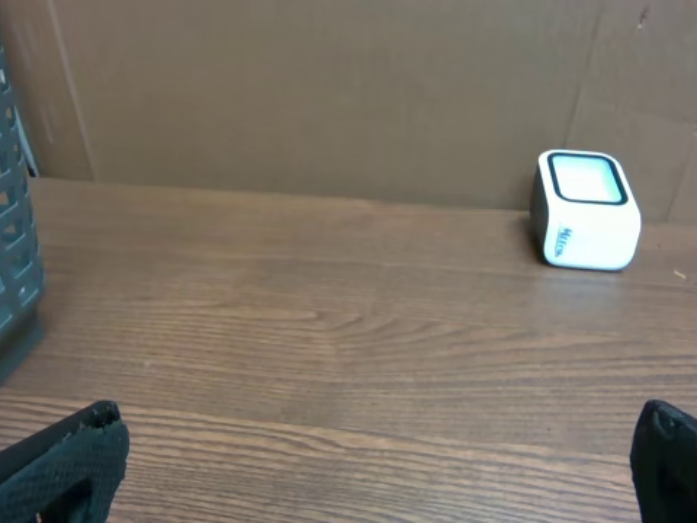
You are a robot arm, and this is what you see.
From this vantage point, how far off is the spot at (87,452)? Depth: 7.8 cm.
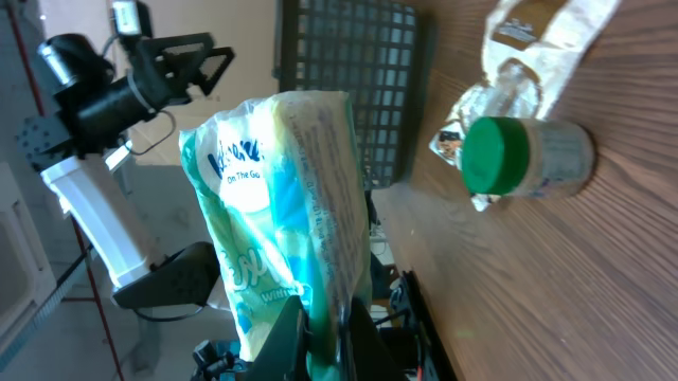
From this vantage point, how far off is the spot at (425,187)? Depth: 62.6 cm.
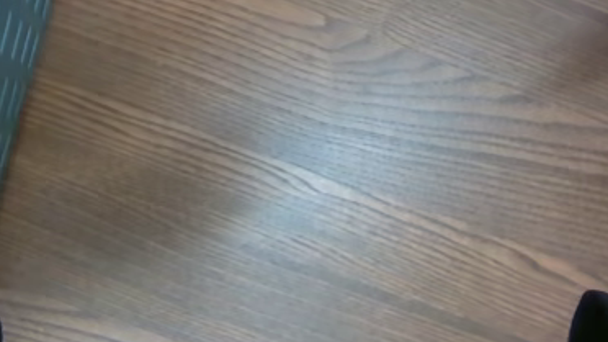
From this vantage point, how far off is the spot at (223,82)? Depth: 41.9 cm.
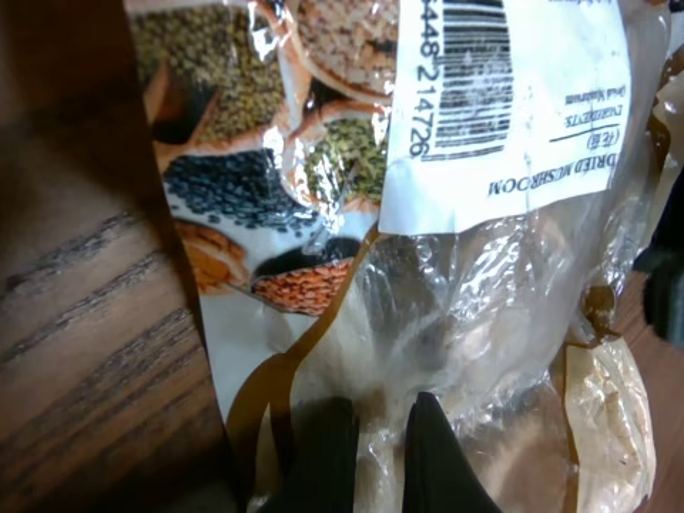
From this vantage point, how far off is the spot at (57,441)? Depth: 6.6 cm.
